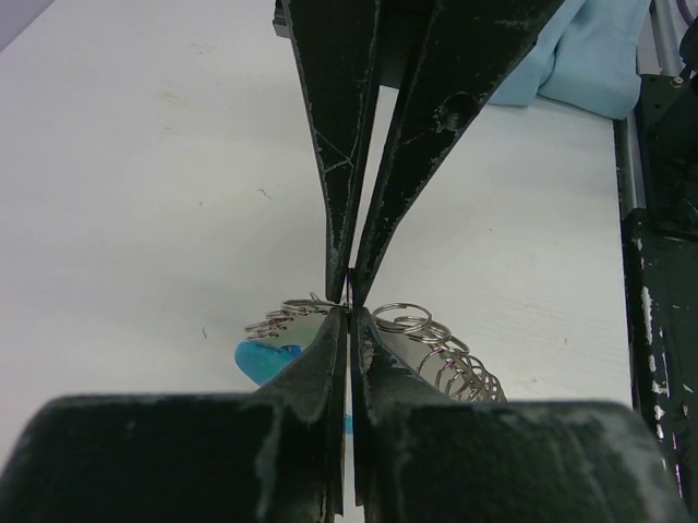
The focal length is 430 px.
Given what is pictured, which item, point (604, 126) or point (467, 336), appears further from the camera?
point (604, 126)

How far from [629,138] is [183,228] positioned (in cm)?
42.2

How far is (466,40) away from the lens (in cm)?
7.9

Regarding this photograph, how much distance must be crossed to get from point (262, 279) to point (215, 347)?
63mm

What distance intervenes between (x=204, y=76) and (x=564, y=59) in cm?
37.4

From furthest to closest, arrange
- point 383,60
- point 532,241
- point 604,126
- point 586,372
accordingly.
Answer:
point 604,126 → point 532,241 → point 586,372 → point 383,60

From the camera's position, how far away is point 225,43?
504mm

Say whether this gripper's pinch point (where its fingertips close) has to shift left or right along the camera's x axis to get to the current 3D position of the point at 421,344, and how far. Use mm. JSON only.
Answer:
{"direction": "right", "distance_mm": 27}

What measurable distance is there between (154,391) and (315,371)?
264 millimetres

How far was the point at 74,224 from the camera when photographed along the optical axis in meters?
0.376

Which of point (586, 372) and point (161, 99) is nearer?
point (586, 372)

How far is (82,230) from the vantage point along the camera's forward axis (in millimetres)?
372

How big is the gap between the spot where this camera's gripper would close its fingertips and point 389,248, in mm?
207

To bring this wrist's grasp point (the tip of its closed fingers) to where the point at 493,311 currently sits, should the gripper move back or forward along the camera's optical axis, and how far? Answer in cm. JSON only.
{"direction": "forward", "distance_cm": 17.2}

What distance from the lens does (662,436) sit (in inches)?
10.73

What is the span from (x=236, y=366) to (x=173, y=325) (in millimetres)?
62

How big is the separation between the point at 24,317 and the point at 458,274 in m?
0.344

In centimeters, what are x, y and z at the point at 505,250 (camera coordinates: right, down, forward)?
(12.3, -0.9, 34.8)

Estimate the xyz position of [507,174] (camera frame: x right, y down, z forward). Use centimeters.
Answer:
(13.9, -7.8, 38.8)

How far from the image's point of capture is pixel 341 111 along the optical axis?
98 millimetres

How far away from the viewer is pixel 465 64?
0.083m

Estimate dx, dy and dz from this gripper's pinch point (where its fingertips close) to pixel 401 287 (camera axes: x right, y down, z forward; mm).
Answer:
(39, 1, 185)

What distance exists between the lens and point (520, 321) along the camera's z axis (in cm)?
31.7

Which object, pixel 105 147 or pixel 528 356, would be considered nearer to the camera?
pixel 528 356

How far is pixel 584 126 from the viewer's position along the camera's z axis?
0.415 m

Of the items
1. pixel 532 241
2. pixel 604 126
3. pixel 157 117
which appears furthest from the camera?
pixel 157 117

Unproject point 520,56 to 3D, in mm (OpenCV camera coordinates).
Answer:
(31, -39, 80)
